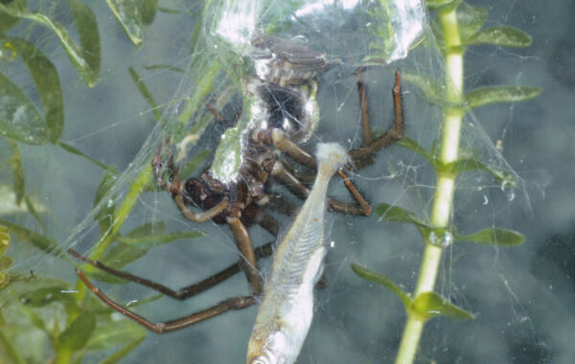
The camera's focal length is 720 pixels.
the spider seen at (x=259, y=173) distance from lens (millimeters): 60
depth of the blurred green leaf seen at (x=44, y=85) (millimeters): 60
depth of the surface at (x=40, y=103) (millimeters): 60
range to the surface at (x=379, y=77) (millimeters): 56
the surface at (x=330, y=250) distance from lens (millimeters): 56
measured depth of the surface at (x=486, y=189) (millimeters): 59
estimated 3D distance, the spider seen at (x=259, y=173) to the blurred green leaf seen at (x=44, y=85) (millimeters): 19
